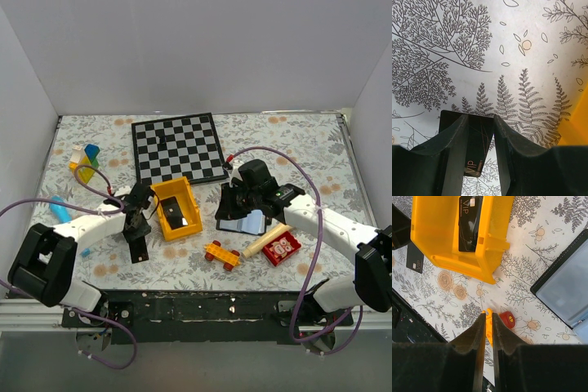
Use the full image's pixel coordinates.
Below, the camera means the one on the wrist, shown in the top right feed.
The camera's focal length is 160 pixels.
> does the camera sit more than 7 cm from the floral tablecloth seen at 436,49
Yep.
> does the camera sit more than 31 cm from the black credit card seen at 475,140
Nope.
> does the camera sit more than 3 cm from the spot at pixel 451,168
Yep.
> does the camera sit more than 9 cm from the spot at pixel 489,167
Yep.
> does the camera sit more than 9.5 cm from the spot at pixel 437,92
Yep.
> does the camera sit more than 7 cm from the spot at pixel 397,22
Yep.
